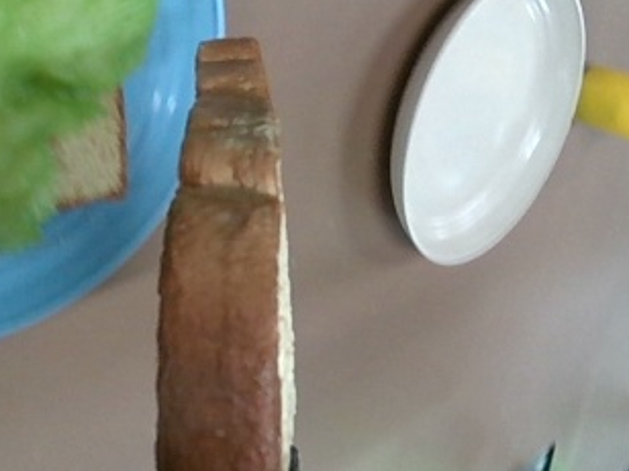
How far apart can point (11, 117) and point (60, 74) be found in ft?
0.075

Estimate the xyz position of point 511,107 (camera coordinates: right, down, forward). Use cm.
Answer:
(13.9, -9.1, 55.9)

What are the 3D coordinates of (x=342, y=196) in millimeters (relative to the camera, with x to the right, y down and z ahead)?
(16, -23, 469)

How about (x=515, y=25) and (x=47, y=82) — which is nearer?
(x=47, y=82)

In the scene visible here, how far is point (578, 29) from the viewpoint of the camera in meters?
0.543

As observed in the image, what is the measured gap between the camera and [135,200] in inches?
13.09

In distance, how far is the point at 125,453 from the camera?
0.421 metres

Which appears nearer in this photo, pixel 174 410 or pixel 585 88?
pixel 174 410

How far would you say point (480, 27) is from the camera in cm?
48.6

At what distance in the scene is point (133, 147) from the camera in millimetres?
327

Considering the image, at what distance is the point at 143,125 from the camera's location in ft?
1.069

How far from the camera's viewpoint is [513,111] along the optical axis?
562 mm

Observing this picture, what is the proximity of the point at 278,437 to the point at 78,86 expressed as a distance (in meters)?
0.206

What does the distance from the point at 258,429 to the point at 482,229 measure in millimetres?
481

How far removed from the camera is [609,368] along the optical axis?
1.057 m

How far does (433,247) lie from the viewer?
0.530 meters

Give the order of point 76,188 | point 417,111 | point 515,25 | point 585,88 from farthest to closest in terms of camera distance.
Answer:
point 585,88 → point 515,25 → point 417,111 → point 76,188

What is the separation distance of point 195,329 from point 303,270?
1.179 ft

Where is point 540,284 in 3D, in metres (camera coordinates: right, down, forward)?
(0.212, 0.045, 0.753)

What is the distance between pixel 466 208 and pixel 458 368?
0.186 meters

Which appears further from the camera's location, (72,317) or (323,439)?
(323,439)

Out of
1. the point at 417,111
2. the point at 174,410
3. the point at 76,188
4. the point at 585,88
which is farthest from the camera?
the point at 585,88

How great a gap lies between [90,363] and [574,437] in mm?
845
